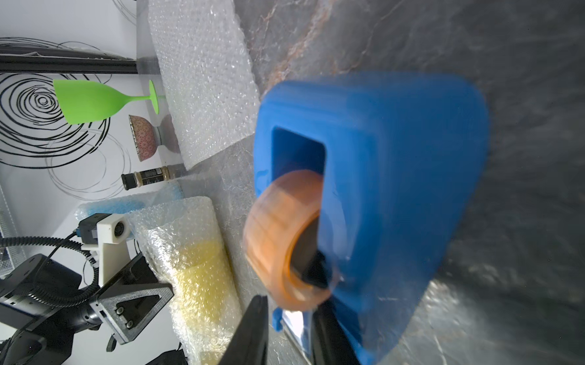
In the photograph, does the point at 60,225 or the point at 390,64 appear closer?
the point at 390,64

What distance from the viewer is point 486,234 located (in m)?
0.071

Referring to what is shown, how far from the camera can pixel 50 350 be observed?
292 mm

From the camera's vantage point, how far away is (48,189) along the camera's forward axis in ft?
1.980

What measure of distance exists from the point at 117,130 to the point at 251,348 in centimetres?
85.5

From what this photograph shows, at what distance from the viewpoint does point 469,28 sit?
63 millimetres

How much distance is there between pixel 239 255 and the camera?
0.276 m

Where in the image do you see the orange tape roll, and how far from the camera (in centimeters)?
[279,251], 6.3 centimeters

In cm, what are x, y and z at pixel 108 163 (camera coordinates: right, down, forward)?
(-57.7, -5.5, 67.8)

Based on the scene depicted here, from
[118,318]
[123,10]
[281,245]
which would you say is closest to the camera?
[281,245]

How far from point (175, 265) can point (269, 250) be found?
0.819 ft

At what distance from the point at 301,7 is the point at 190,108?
9.53 inches

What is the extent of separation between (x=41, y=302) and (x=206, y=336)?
21.6 cm

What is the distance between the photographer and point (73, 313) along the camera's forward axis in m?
0.301

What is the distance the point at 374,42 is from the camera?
8.5cm

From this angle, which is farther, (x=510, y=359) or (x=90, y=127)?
(x=90, y=127)

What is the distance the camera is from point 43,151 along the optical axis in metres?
0.598

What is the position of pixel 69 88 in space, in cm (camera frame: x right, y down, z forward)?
(-43.9, -17.4, 42.1)
